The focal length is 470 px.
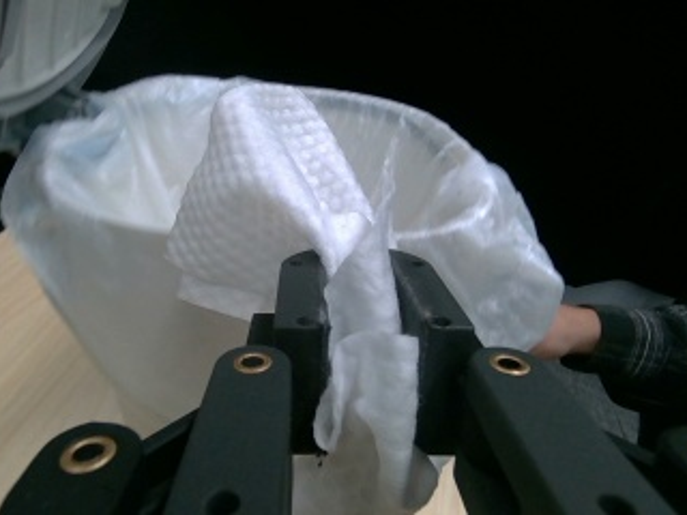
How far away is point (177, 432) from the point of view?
6.5 centimetres

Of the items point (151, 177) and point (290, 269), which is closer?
point (290, 269)

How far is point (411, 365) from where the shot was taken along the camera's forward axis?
0.076 metres

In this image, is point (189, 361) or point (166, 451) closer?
point (166, 451)

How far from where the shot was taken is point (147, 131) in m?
0.269

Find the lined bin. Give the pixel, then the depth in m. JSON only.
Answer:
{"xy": [101, 267], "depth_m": 0.168}

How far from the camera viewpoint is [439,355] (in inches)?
3.09

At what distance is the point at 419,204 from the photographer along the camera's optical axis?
0.855 ft

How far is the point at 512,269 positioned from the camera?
20.2 cm

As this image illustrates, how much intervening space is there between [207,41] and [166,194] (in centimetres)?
96.0

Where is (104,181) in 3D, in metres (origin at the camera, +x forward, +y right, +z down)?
(0.208, -0.111, -0.035)

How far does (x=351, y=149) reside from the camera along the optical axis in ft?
1.008

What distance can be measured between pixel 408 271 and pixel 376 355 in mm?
25

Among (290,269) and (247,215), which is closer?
(290,269)

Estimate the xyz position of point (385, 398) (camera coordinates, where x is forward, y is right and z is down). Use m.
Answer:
(0.077, 0.007, 0.023)

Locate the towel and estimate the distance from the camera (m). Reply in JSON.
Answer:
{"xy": [273, 181], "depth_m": 0.114}

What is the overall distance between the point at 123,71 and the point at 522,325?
125.8 centimetres

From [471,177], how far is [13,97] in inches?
7.77

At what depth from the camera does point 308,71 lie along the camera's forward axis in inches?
43.67
